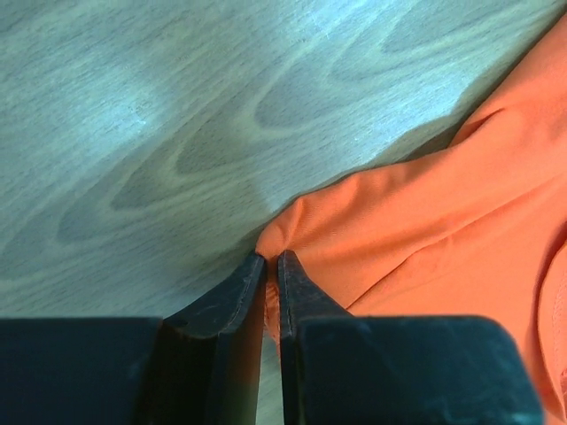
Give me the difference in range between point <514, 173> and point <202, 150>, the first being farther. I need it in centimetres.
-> 2.8 centimetres
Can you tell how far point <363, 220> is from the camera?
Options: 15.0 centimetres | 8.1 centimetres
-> 15.0 centimetres
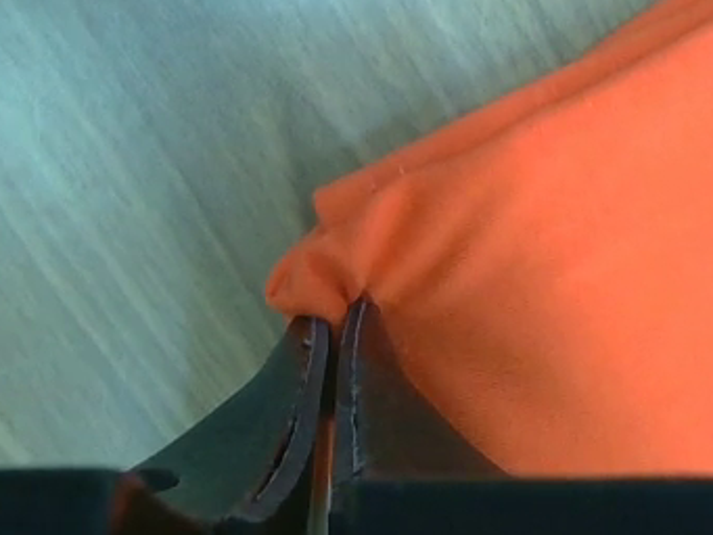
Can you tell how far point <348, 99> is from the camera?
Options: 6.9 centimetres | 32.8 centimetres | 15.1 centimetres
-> 15.1 centimetres
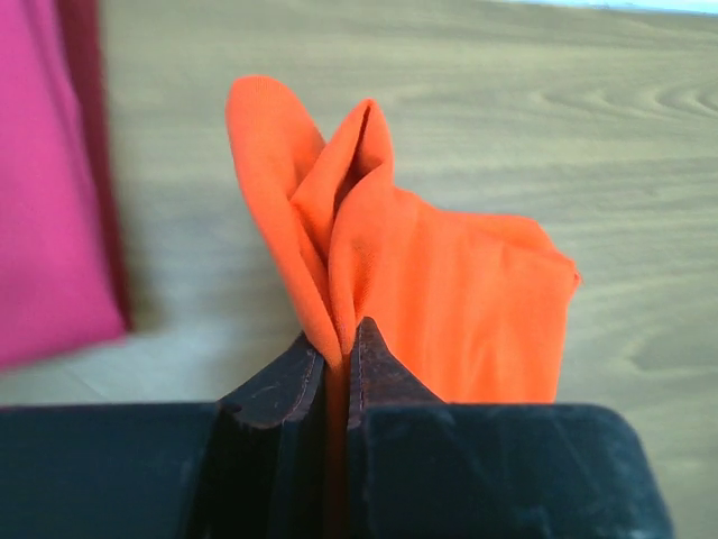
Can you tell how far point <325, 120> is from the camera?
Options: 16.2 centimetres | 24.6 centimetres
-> 24.6 centimetres
